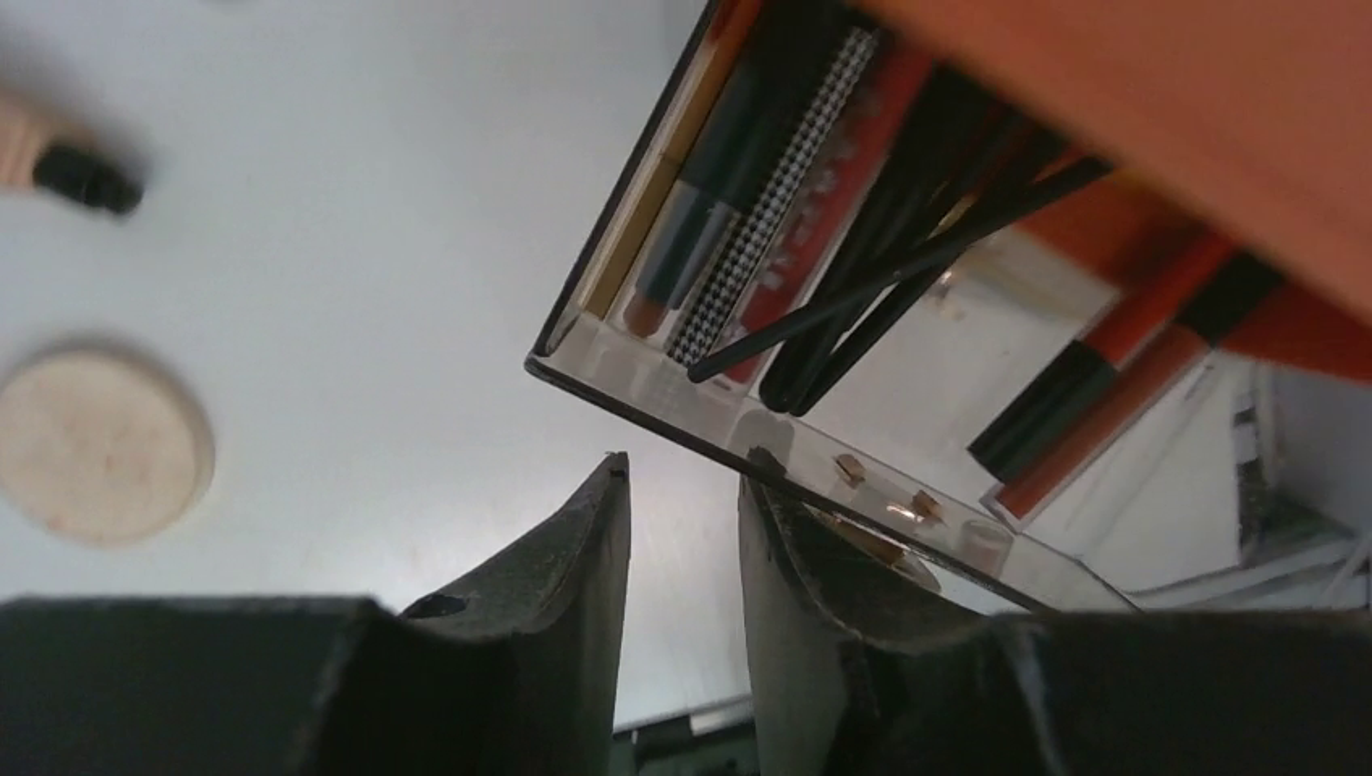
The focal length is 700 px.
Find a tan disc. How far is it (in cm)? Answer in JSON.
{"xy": [107, 445], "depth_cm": 30.6}
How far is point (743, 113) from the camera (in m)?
0.15
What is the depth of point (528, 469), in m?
0.34
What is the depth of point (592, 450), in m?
0.34
